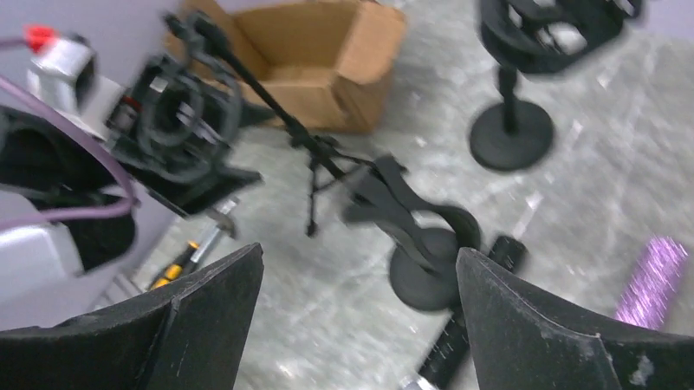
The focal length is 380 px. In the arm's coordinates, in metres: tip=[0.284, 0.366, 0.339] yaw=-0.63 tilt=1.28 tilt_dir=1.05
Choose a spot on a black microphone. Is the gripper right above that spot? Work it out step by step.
Black microphone: at (457, 338)
Going straight down, the gripper lands at: (467, 325)
Gap right in the picture ≈ -0.008 m
Gap up in the picture ≈ -0.017 m
Picture right, in the arm's axes = (cos(yaw), sin(yaw)) = (cos(-0.63), sin(-0.63)) = (0.808, -0.589)
Picture up, in the arm's axes = (-sin(yaw), cos(yaw)) = (0.589, 0.808)
Move = gap right × picture right + gap up × picture up = -0.008 × (0.808, -0.589) + (-0.017) × (0.589, 0.808) = (-0.016, -0.009) m
Target = tip + move = (0.284, 0.366) + (-0.016, -0.009) = (0.268, 0.357) m
Distance to move = √((-0.016)² + (-0.009)²) = 0.018 m
Lined up (within 0.02 m)? 0.018 < 0.02, so yes
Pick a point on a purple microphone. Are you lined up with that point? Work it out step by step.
Purple microphone: at (652, 282)
Going straight down, the gripper lands at: (467, 325)
Gap right in the picture ≈ 0.187 m
Gap up in the picture ≈ 0.032 m
Picture right, in the arm's axes = (cos(yaw), sin(yaw)) = (cos(-0.63), sin(-0.63)) = (0.808, -0.589)
Picture up, in the arm's axes = (-sin(yaw), cos(yaw)) = (0.589, 0.808)
Move = gap right × picture right + gap up × picture up = 0.187 × (0.808, -0.589) + 0.032 × (0.589, 0.808) = (0.170, -0.084) m
Target = tip + move = (0.284, 0.366) + (0.170, -0.084) = (0.454, 0.282) m
Distance to move = √(0.170² + (-0.084)²) = 0.190 m
Lined up (within 0.02 m)? 0.190 ≥ 0.02, so no
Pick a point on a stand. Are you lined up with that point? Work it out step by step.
Stand: at (423, 277)
Going straight down, the gripper lands at: (467, 325)
Gap right in the picture ≈ -0.046 m
Gap up in the picture ≈ 0.056 m
Picture right, in the arm's axes = (cos(yaw), sin(yaw)) = (cos(-0.63), sin(-0.63)) = (0.808, -0.589)
Picture up, in the arm's axes = (-sin(yaw), cos(yaw)) = (0.589, 0.808)
Move = gap right × picture right + gap up × picture up = -0.046 × (0.808, -0.589) + 0.056 × (0.589, 0.808) = (-0.004, 0.072) m
Target = tip + move = (0.284, 0.366) + (-0.004, 0.072) = (0.280, 0.438) m
Distance to move = √((-0.004)² + 0.072²) = 0.072 m
Lined up (within 0.02 m)? 0.072 ≥ 0.02, so no
